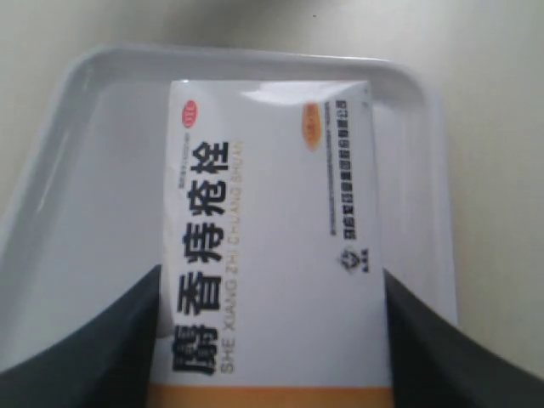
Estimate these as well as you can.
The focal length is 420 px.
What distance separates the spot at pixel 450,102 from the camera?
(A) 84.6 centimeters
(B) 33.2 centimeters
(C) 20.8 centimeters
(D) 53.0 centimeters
(C)

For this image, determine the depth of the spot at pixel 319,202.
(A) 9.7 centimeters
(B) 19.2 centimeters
(A)

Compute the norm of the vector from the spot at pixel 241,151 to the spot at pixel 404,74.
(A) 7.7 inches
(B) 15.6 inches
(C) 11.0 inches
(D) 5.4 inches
(D)

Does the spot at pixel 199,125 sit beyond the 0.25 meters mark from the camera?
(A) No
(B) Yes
(A)

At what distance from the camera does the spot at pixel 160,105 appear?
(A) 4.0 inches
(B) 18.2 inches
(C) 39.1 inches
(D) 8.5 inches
(D)

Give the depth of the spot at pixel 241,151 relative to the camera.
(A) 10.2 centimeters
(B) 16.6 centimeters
(A)

